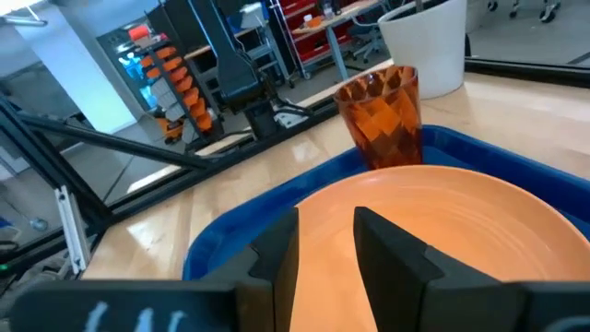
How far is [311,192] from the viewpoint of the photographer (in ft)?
1.302

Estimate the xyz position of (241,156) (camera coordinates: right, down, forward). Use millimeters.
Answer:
(-105, -20, 569)

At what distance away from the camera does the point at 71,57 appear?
14.726ft

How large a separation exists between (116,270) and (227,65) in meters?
0.353

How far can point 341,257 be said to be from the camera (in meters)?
0.276

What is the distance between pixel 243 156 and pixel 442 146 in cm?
34.8

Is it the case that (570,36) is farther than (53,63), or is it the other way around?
(53,63)

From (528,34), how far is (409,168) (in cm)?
319.3

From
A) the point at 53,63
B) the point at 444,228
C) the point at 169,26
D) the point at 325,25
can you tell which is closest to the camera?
the point at 444,228

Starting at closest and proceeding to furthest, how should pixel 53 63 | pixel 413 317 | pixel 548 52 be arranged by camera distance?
pixel 413 317 → pixel 548 52 → pixel 53 63

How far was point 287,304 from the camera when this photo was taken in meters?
0.077

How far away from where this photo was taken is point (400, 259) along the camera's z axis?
6.7 cm

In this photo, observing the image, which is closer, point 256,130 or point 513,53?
point 256,130

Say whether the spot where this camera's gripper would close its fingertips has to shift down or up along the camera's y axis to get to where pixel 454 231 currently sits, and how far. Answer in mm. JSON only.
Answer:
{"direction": "down", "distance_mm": 34}

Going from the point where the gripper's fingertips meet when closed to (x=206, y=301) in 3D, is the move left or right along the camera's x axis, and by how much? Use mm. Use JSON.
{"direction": "left", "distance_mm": 21}

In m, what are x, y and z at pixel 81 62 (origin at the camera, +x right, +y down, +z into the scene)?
(-3.303, -1.609, 4.544)

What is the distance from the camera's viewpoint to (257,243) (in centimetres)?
7.5

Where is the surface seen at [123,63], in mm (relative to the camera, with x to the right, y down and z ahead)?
(-2749, -1645, 4696)

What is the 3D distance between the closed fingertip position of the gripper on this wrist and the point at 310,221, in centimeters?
19.8

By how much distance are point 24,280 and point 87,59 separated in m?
3.944

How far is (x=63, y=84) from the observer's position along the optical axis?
15.073 ft

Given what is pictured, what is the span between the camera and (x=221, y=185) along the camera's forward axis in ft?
1.712

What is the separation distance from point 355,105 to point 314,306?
0.186 meters

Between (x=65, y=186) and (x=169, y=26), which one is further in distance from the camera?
(x=169, y=26)

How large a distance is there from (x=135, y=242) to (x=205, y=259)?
0.188 metres

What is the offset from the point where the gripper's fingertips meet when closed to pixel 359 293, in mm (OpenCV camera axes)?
(41, 83, 130)

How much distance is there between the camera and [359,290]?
241 mm
